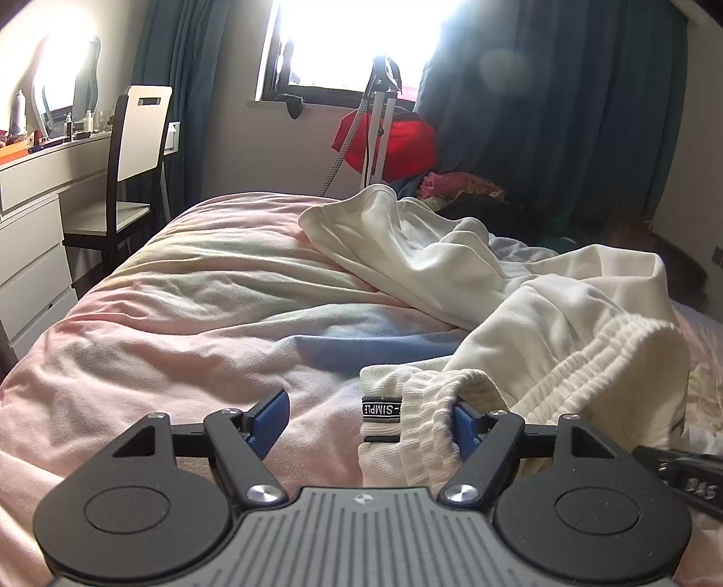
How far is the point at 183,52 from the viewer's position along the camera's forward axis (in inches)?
43.21

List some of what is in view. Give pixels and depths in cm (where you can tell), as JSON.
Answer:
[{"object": "bed", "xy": [180, 325], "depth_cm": 28.2}, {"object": "window", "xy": [352, 41]}, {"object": "white chair", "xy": [136, 149], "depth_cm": 90.0}]

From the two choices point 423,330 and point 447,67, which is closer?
point 423,330

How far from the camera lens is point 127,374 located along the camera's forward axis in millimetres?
210

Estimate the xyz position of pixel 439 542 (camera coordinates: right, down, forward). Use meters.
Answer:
(0.013, 0.039, 0.046)

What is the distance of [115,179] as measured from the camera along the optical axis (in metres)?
0.841

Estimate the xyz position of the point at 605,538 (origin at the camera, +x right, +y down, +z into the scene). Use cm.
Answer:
(4.3, 4.0, 3.8)

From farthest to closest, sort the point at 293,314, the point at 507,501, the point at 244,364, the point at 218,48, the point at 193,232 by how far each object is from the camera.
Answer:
the point at 218,48
the point at 193,232
the point at 293,314
the point at 244,364
the point at 507,501

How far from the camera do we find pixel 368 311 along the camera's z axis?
35.2 centimetres

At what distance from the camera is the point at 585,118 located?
3.906 ft

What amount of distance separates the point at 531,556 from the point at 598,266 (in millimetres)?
401

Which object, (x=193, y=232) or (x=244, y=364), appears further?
(x=193, y=232)

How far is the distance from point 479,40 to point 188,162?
1543mm

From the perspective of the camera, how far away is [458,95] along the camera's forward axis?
1224 mm

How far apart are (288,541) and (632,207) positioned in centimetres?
216.3

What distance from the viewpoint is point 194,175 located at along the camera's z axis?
4.866ft

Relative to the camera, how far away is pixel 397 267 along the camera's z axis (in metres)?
0.376

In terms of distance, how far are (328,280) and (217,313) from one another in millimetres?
135
